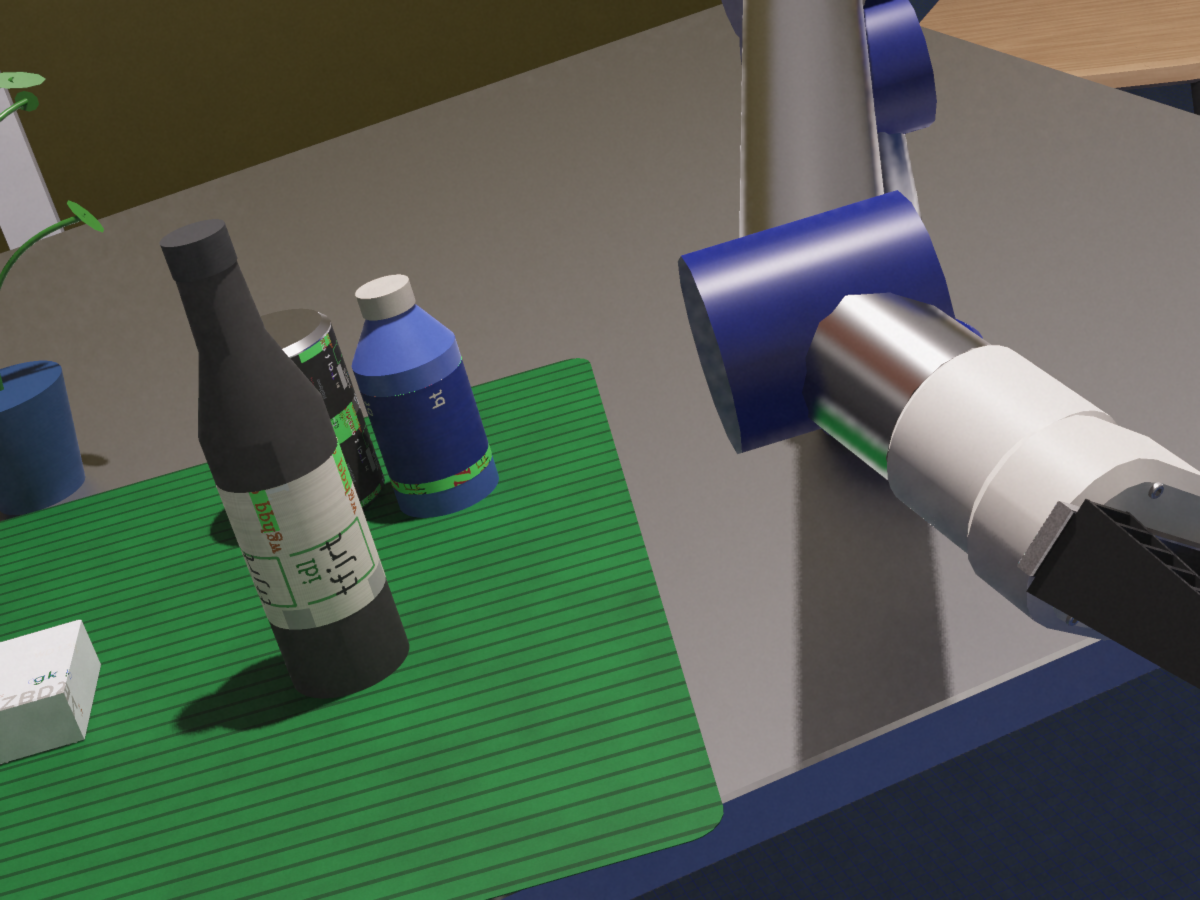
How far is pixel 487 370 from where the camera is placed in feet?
4.091

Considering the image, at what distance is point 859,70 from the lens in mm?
800

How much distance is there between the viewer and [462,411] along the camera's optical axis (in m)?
1.062

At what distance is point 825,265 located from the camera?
2.107 ft

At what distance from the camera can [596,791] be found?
809mm

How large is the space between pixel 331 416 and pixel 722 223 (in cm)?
40.9

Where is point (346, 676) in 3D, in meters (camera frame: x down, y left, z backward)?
(0.108, 0.121, -0.925)

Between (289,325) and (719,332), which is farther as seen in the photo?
(289,325)

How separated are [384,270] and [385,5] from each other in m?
3.131

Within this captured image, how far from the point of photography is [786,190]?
0.701 meters

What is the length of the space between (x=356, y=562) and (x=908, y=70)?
355mm

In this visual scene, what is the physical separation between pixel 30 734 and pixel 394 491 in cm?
24.5

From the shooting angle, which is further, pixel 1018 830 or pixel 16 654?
pixel 1018 830

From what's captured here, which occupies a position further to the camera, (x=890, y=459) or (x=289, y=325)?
(x=289, y=325)

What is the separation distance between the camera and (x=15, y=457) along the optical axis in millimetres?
1207

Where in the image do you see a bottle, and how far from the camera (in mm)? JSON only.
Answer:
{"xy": [420, 403], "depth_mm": 1046}

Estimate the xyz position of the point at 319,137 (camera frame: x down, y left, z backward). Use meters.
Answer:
(-0.727, 0.653, -4.513)

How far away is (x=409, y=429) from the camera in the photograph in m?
1.052
